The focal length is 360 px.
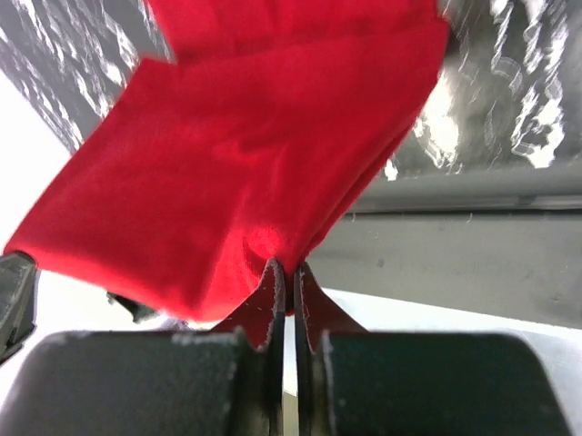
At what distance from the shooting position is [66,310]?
2.343 ft

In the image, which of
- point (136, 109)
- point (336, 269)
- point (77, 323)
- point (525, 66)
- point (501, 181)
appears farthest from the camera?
point (77, 323)

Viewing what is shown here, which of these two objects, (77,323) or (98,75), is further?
(77,323)

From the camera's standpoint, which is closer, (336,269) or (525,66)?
(525,66)

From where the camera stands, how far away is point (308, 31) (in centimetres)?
23.5

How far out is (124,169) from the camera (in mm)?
243

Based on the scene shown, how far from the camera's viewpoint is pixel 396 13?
20.5 centimetres

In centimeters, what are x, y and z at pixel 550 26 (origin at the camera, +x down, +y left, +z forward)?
(-10.0, -13.1, 18.0)

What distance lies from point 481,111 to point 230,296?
0.626ft

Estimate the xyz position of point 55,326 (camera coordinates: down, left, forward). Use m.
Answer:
(0.208, 0.475, 0.698)

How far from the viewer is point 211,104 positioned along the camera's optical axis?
0.26 m

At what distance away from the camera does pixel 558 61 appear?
0.19 meters

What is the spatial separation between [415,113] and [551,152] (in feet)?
0.31

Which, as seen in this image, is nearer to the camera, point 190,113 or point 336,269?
point 190,113

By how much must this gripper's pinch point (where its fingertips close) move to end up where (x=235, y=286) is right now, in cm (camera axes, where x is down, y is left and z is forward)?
(1.2, 2.7, 2.6)

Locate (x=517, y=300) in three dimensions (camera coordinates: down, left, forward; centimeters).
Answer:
(6.7, -19.1, 30.1)

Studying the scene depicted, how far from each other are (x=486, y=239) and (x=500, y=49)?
14.4cm

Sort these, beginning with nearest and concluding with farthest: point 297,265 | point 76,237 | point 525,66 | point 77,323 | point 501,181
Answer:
point 297,265 → point 525,66 → point 76,237 → point 501,181 → point 77,323

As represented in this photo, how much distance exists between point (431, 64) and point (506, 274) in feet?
0.62

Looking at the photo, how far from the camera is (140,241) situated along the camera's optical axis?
21.6cm

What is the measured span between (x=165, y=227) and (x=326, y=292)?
29.0 cm

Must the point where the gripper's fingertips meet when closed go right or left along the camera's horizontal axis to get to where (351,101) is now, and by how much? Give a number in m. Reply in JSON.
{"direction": "right", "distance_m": 0.036}

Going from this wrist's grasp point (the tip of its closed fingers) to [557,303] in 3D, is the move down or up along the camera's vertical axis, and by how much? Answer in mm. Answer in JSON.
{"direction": "down", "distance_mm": 46}

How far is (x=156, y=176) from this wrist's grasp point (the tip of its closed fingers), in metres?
0.14

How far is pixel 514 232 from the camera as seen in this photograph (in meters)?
0.27

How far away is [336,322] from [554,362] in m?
0.35

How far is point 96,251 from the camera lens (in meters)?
0.22
